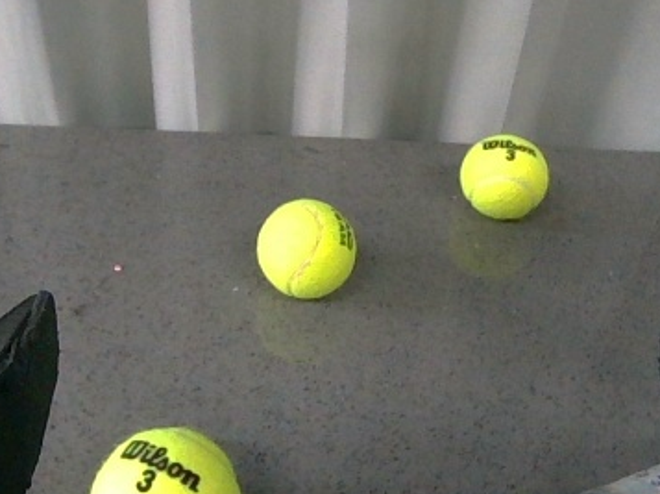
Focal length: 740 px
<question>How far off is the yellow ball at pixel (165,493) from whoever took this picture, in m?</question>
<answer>0.313 m</answer>
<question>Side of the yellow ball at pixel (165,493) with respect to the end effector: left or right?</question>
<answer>left</answer>
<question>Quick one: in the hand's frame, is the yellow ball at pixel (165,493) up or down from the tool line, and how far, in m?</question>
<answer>down 0.206 m</answer>
